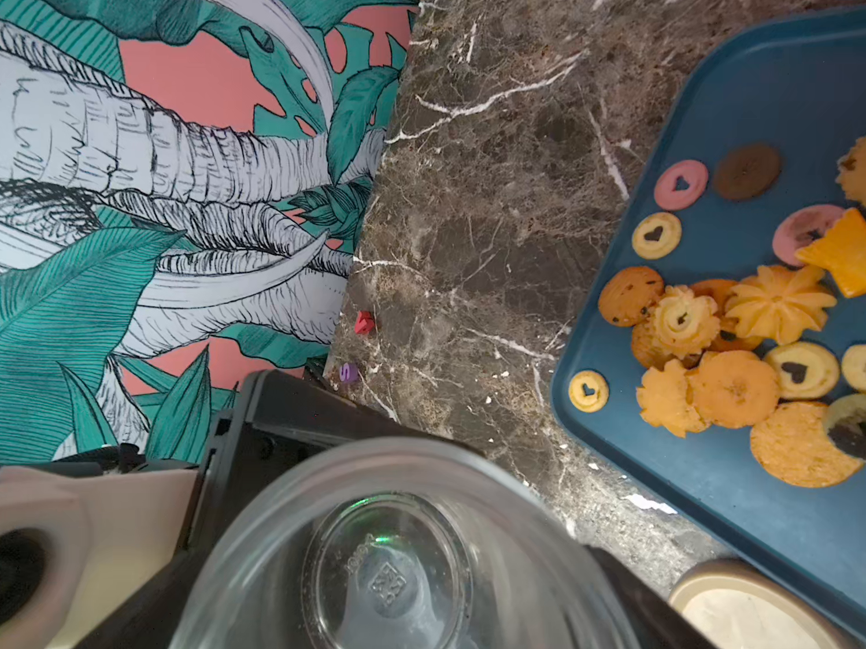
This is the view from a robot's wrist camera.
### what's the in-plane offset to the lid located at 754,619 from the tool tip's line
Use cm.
Right: 21.3 cm / down: 14.4 cm.

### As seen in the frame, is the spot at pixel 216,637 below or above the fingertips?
Below.

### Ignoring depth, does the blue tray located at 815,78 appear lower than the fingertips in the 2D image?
No.

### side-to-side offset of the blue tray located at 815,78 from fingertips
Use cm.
Right: 24.2 cm.

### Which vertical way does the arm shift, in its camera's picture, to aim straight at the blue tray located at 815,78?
Up.

